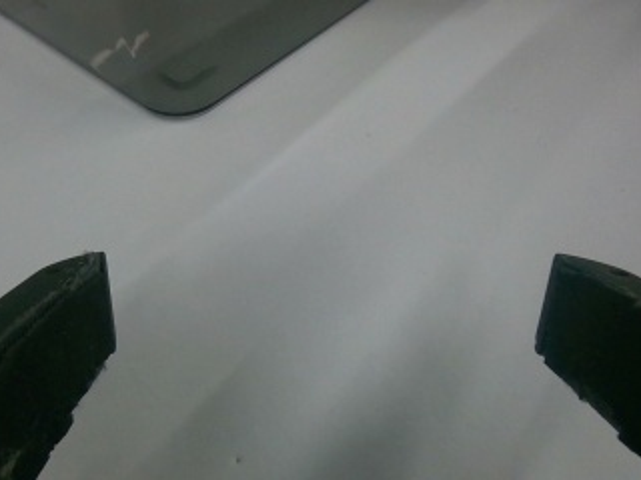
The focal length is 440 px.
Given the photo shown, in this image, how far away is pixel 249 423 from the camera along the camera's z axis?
0.123 meters

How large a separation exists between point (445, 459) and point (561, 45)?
0.734 feet

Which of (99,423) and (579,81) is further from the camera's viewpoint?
(579,81)

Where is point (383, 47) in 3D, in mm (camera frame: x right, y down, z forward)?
(32, -100, 229)

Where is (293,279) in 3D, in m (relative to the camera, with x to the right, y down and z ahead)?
(-0.010, 0.013, 0.149)

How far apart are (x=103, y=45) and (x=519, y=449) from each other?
0.803ft

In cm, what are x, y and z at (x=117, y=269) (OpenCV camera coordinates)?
(-7.1, 1.0, 14.5)

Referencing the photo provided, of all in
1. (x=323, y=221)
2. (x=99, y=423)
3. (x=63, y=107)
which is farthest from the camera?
(x=63, y=107)

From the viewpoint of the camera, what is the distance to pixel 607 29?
25.3 centimetres

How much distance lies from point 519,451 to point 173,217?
13.4cm

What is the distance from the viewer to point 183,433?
0.391ft

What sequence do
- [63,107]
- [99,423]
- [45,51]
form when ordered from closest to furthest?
[99,423], [63,107], [45,51]

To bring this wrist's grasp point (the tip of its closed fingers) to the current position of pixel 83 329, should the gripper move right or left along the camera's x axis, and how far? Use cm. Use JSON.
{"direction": "left", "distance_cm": 4.2}

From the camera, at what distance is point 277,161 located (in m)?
0.179

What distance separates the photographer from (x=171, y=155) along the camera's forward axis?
0.176m

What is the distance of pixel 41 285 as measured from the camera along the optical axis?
0.069 meters

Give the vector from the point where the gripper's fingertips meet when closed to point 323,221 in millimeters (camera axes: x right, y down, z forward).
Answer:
(0, -15, 50)

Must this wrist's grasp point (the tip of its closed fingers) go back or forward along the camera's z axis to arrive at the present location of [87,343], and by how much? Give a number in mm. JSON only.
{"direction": "back", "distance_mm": 39}

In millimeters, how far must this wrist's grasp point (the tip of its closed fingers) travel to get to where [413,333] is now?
47

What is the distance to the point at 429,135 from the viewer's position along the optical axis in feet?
0.638

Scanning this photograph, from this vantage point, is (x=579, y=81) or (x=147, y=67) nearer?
(x=147, y=67)

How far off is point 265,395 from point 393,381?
1.53 inches

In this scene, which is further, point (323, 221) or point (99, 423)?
point (323, 221)

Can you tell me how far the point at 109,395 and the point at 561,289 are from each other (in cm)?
11.9

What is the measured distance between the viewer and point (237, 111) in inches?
7.62

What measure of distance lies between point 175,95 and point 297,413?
14.7cm

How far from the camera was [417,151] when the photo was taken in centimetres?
18.8
